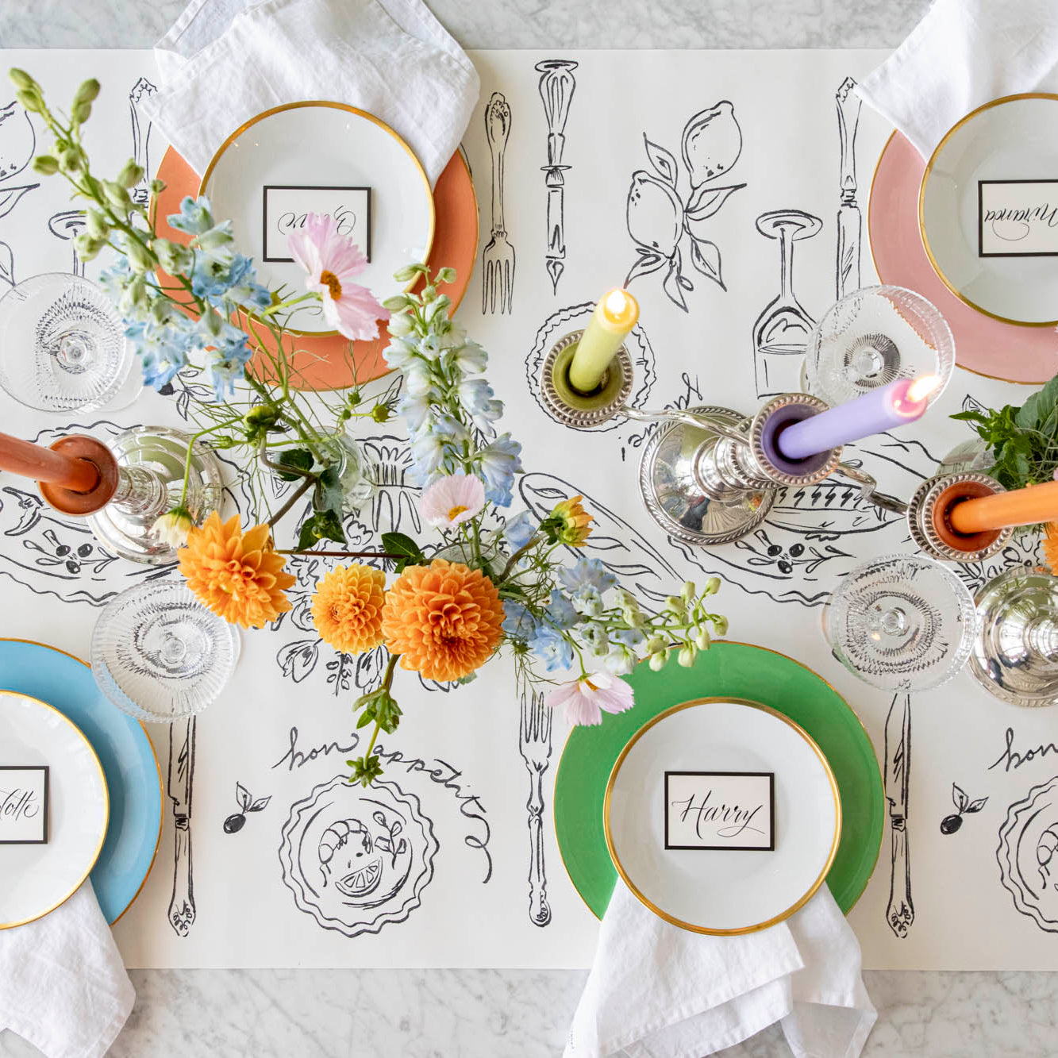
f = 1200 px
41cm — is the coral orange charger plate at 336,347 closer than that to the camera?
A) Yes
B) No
B)
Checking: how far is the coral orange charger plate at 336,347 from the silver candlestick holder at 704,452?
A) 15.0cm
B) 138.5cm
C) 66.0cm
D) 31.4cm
D)
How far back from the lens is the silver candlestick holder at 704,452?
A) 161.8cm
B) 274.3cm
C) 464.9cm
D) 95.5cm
D)
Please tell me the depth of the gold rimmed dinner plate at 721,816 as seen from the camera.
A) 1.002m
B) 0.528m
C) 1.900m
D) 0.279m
A)
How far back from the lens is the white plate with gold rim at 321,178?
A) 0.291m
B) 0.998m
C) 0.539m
B)
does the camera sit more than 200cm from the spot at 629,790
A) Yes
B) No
B)
